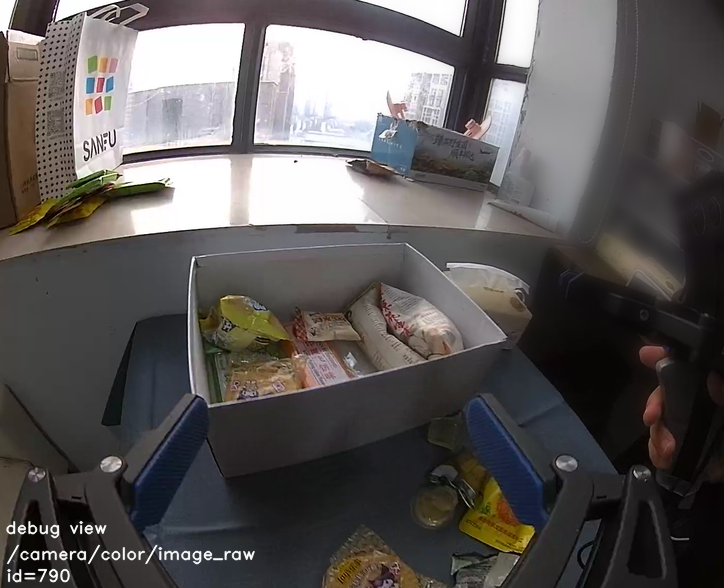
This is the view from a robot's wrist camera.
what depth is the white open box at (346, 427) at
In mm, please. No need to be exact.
259 mm

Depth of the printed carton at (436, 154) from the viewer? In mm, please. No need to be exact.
764 mm

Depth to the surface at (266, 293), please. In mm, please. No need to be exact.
381 mm

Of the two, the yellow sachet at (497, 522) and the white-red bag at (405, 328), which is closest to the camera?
the yellow sachet

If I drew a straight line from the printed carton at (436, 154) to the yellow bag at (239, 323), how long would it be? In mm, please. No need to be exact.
691 mm

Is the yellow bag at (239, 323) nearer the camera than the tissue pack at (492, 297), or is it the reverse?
the yellow bag

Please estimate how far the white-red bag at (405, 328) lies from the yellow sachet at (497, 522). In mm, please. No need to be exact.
245 mm

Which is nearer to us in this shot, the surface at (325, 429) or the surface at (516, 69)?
the surface at (325, 429)

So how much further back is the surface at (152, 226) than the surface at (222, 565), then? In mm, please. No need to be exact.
178 mm

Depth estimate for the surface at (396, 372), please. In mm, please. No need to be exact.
238 mm

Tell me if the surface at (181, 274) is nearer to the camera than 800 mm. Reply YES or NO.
YES

